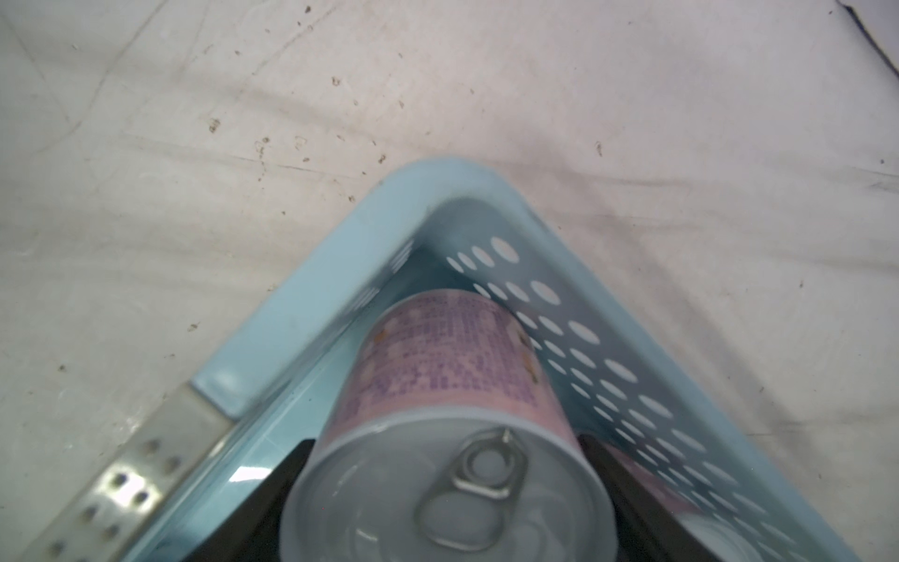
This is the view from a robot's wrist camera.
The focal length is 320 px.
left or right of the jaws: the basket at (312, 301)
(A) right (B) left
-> (B) left
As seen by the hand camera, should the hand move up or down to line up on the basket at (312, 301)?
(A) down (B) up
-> (B) up
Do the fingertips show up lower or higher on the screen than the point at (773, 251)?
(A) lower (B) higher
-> (A) lower
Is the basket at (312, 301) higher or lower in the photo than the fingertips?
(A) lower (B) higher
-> (B) higher
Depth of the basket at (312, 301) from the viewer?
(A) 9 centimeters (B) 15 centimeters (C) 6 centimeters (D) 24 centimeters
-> (C) 6 centimeters
